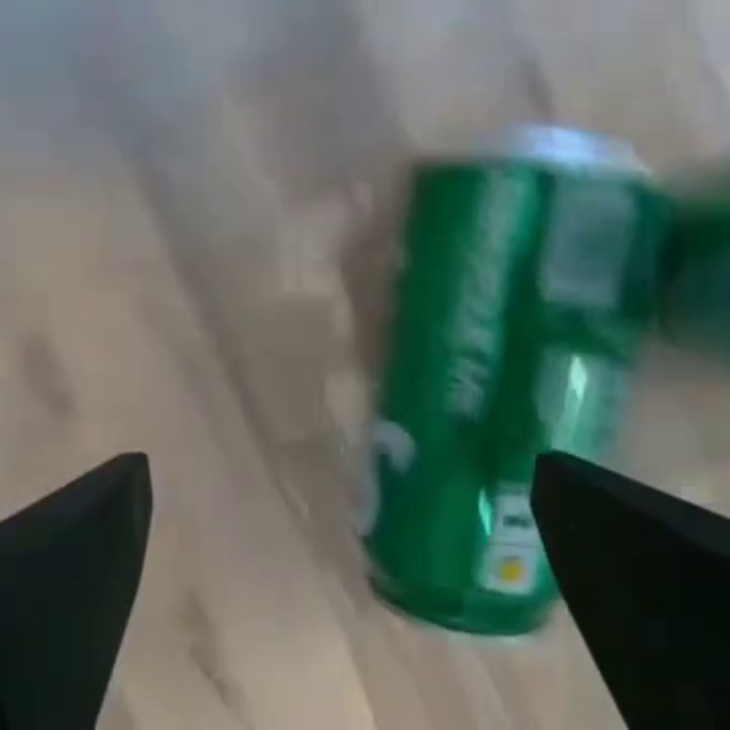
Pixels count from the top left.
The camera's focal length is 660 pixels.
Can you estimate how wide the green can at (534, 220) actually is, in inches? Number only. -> 2.2
